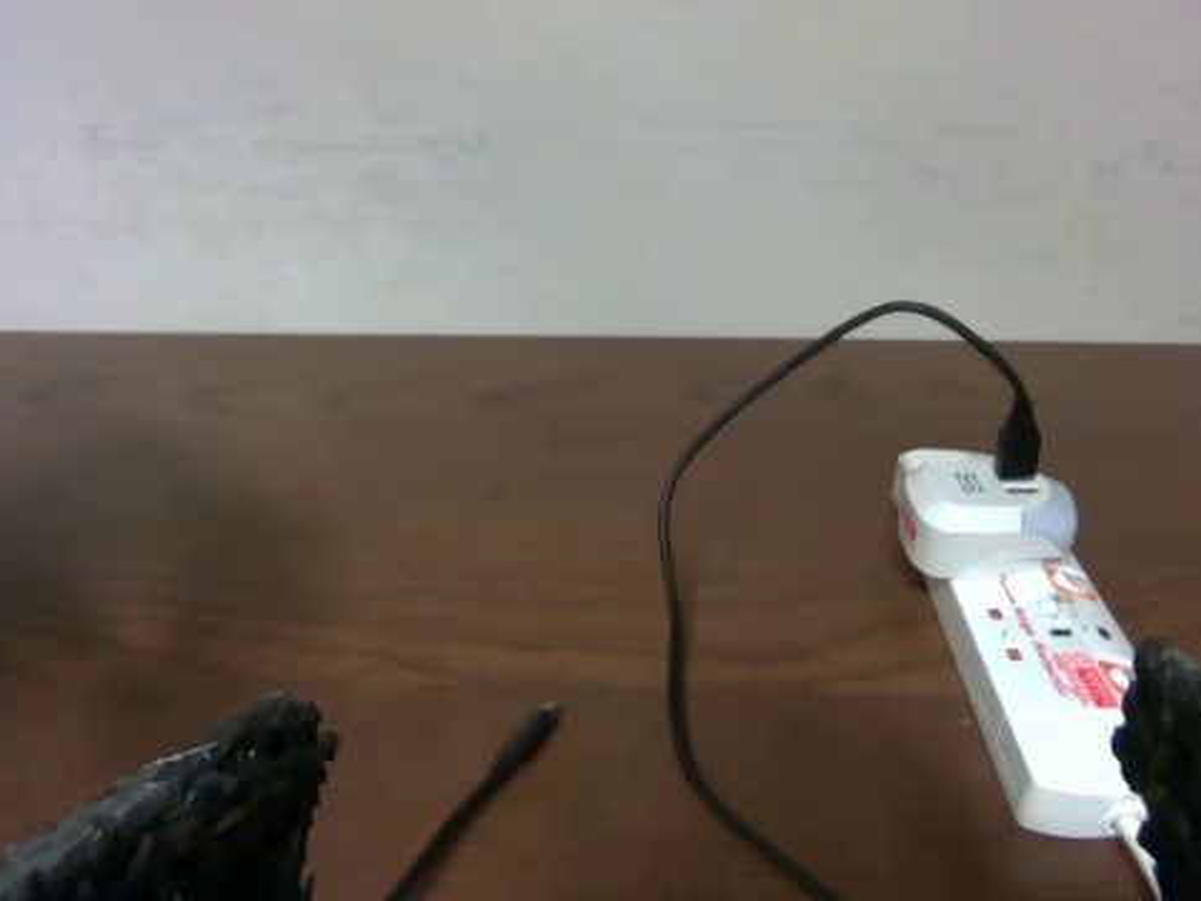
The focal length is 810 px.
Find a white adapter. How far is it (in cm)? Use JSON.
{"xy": [1034, 634], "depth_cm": 29.2}
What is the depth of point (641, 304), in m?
0.600
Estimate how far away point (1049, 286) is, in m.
0.578
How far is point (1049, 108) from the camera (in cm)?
52.1
